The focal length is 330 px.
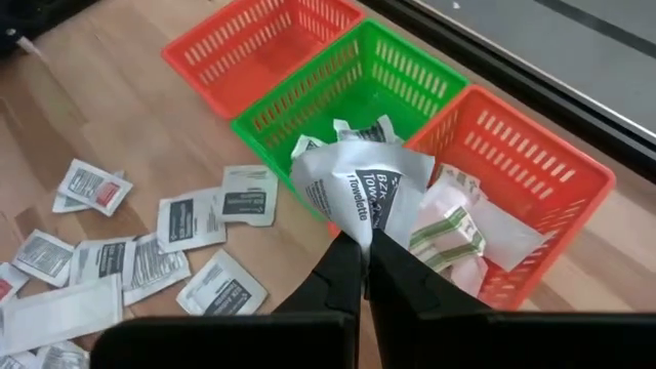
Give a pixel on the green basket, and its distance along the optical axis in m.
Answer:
[349,87], 0.315 m

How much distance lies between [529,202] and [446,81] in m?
0.114

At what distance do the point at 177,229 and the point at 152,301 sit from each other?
59 mm

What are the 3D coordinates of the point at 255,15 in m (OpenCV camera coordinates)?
(-0.077, -0.167, 0.327)

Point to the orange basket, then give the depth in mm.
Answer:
(523, 163), 248 mm

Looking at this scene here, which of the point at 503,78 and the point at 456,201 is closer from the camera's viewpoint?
the point at 456,201

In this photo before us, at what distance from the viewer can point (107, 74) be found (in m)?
0.366

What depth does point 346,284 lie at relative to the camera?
69 mm

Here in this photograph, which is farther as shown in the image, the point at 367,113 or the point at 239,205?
the point at 367,113

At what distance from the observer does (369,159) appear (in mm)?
112

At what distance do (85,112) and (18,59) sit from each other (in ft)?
0.454

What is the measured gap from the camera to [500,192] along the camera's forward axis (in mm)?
265

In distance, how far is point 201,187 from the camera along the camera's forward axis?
0.296m

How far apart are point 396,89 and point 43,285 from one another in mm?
342

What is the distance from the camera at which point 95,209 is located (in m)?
0.295

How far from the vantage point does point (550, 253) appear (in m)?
0.190

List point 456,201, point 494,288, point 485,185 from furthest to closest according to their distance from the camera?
point 485,185, point 456,201, point 494,288

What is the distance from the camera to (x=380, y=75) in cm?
30.9

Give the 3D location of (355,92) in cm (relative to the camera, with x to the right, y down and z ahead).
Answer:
(2.0, -8.8, 31.7)
